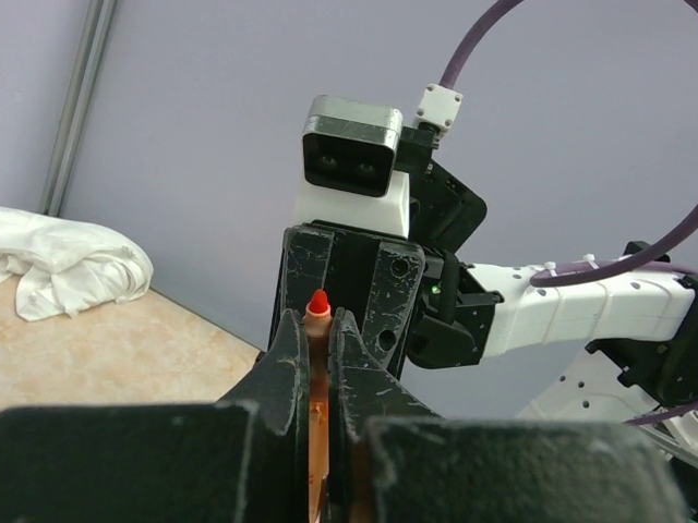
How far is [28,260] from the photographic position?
63.7 centimetres

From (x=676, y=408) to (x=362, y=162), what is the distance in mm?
411

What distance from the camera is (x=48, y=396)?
0.515 meters

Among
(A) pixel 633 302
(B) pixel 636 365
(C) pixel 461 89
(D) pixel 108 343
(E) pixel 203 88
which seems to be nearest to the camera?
(A) pixel 633 302

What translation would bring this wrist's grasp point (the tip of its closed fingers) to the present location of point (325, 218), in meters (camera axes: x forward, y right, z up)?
(0.089, -0.003, 0.041)

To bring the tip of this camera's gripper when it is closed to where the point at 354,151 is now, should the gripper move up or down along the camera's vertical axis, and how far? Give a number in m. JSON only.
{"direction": "up", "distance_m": 0.068}

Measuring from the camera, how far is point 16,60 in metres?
0.627

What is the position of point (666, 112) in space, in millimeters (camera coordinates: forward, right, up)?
(649, 423, 199)

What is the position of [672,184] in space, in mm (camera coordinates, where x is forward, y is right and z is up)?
(675, 448, 107)

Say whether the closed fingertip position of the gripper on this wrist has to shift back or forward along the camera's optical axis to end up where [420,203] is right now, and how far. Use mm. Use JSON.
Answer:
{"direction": "forward", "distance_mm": 144}

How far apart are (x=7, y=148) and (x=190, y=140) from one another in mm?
274

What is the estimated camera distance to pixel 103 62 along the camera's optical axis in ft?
2.464

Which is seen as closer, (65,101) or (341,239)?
(341,239)

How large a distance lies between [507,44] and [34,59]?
2.214ft

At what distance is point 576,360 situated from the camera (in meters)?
0.477

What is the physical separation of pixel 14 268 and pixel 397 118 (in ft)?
2.169

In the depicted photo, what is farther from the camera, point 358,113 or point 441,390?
point 441,390

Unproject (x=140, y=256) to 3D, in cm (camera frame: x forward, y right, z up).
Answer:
(72.2, -33.0, 0.8)

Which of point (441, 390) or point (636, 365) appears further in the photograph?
point (441, 390)

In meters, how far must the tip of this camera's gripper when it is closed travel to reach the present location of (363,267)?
0.084

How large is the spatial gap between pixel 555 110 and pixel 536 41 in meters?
0.096

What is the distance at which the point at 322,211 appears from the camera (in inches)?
9.33

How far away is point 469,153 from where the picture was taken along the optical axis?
70.5 cm

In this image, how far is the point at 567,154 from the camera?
684mm

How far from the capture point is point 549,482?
0.032m

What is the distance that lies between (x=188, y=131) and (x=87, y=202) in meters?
0.247

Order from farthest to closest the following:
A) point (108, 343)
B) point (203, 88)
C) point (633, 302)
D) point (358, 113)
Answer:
1. point (203, 88)
2. point (108, 343)
3. point (633, 302)
4. point (358, 113)
